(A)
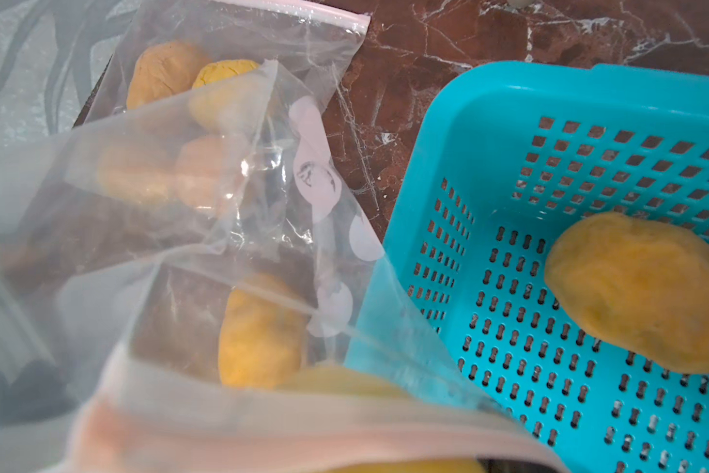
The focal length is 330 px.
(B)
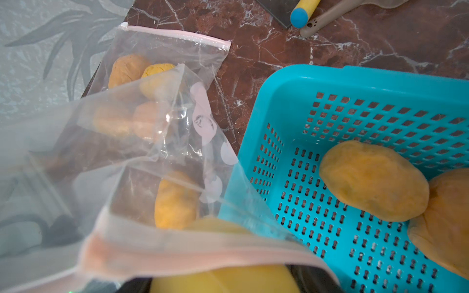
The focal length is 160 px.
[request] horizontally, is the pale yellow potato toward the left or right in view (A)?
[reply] left
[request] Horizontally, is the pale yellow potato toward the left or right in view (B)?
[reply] left
